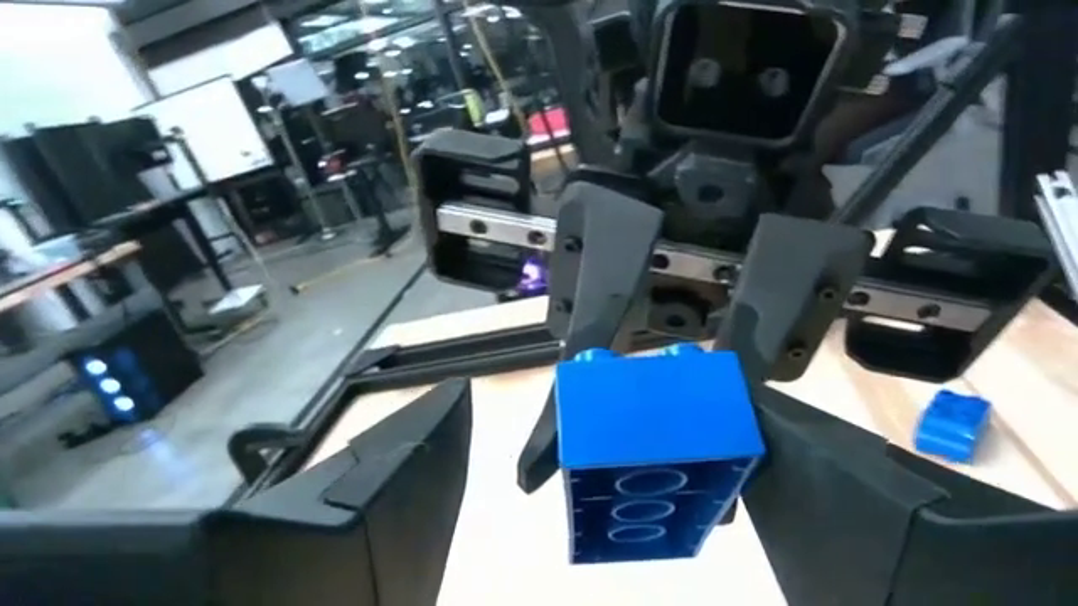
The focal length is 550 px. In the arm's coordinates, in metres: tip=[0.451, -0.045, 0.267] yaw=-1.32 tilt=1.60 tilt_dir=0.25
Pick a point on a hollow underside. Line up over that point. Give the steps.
Hollow underside: at (632, 504)
Going straight down, the gripper lands at: (627, 533)
Gap right in the picture: about 0.003 m
Gap up in the picture: about -0.014 m, ignoring height (the point only appears above the landing spot because of the viewpoint)
Picture right, in the arm's axes = (cos(yaw), sin(yaw)) = (cos(-1.32), sin(-1.32)) = (0.248, -0.969)
Picture up, in the arm's axes = (-sin(yaw), cos(yaw)) = (0.969, 0.248)
Move = gap right * picture right + gap up * picture up = 0.003 * (0.248, -0.969) + (-0.014) * (0.969, 0.248) = (-0.013, -0.006) m
New position = tip + move = (0.451, -0.045) + (-0.013, -0.006) = (0.438, -0.051) m
Distance to move = sqrt((-0.013)^2 + (-0.006)^2) = 0.014 m
Lined up before moving (within 0.02 m)? 0.014 < 0.02, so yes
